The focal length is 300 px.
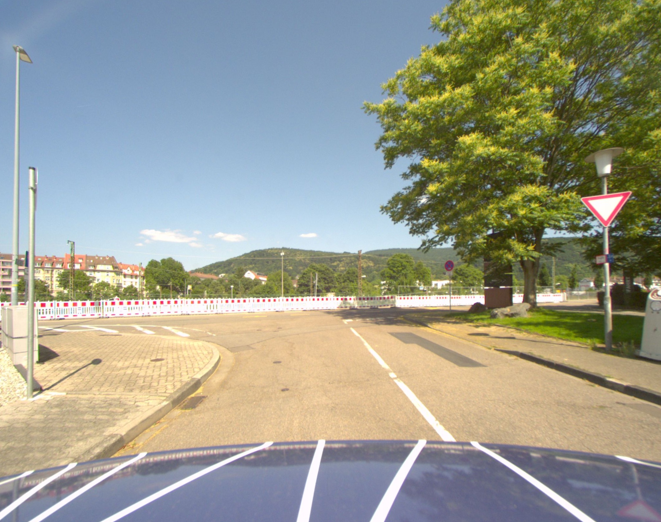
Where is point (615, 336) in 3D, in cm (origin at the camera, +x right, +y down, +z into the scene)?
(808, 217, 852)

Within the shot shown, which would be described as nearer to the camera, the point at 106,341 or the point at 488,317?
the point at 106,341

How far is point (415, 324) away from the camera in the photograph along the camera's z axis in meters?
14.0

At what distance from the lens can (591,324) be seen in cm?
1019

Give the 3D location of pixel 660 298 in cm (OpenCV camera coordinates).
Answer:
(644, 76, 597)

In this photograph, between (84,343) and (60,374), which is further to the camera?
(84,343)

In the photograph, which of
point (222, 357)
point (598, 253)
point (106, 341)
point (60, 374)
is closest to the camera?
point (60, 374)

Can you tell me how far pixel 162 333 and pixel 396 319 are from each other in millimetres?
12047

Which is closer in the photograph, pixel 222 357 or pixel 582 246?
pixel 222 357

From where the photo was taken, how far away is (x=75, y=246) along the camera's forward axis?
46648 millimetres

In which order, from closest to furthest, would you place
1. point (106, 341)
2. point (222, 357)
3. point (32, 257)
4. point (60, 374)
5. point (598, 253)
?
point (60, 374), point (222, 357), point (106, 341), point (32, 257), point (598, 253)

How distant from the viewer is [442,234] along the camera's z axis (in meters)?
11.8

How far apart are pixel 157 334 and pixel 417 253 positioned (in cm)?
1144

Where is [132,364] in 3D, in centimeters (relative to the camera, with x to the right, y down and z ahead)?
(-447, 233, 638)

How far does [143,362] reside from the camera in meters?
6.52

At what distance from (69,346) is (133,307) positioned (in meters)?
10.7

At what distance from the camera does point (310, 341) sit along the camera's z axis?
957cm

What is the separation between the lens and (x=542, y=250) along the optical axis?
15.0 meters

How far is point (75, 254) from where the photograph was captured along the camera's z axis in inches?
1830

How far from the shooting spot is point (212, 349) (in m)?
8.91

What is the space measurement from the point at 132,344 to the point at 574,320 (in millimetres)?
15846

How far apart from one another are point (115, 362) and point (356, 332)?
26.6 ft

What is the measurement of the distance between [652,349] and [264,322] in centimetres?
1397
